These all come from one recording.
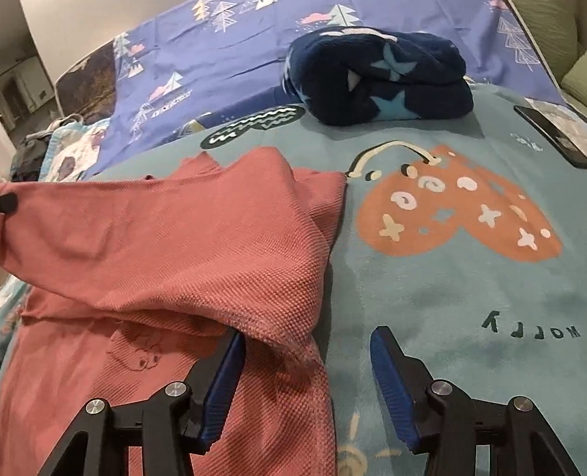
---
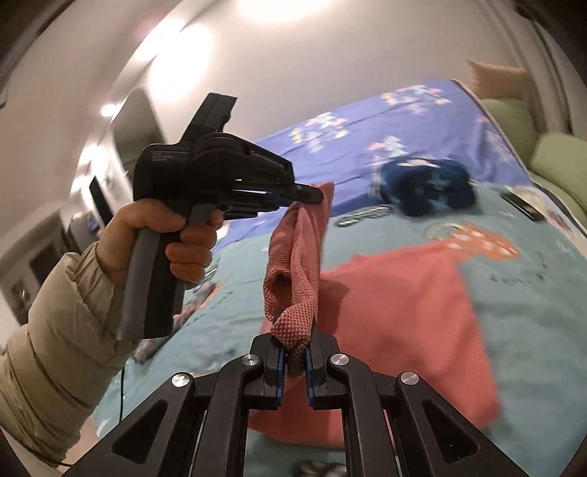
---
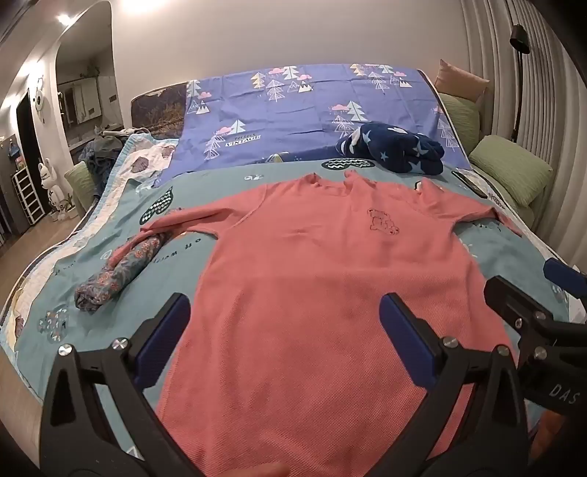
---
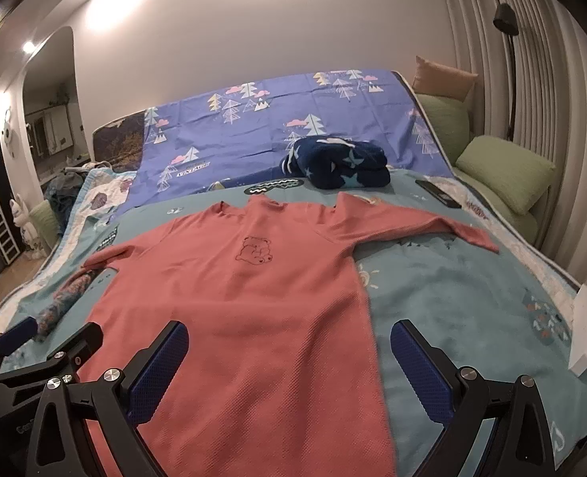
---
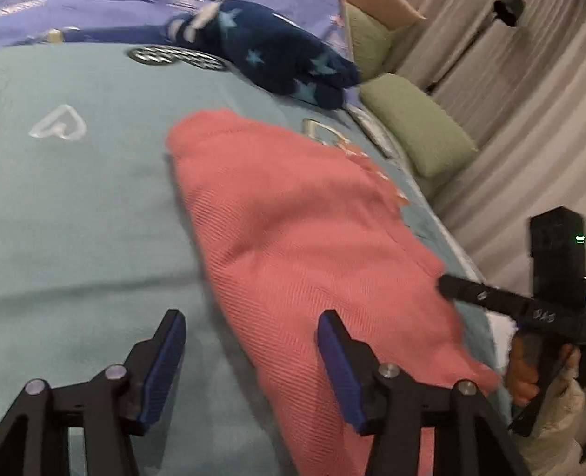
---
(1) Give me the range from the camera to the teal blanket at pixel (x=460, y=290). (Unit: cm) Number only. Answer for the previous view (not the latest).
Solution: 23.8
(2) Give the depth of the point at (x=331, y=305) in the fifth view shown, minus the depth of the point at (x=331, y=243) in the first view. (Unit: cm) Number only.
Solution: -3.9
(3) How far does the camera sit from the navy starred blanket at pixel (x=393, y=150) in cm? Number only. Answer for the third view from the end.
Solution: 48.8
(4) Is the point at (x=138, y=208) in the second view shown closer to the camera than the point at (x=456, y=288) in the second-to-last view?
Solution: Yes.
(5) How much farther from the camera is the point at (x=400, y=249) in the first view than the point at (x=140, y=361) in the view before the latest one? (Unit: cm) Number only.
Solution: 9.2
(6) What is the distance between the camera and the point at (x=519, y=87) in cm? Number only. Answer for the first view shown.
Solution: 47.2
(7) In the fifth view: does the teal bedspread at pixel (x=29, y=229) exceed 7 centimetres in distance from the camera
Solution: Yes.
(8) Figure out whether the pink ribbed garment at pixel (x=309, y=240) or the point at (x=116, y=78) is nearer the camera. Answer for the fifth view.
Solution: pink ribbed garment at pixel (x=309, y=240)
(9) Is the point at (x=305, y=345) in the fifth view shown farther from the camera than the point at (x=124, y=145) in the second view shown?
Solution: No.
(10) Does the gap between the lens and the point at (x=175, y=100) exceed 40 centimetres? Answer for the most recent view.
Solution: No.
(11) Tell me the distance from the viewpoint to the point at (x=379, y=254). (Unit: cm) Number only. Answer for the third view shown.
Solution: 26.5
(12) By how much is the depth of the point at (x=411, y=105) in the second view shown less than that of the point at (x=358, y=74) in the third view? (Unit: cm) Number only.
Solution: 15.9
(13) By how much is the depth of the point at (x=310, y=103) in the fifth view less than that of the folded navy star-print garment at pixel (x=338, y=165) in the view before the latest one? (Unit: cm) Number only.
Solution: 11.8
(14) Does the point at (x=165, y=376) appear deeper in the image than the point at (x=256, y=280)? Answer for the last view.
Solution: No.
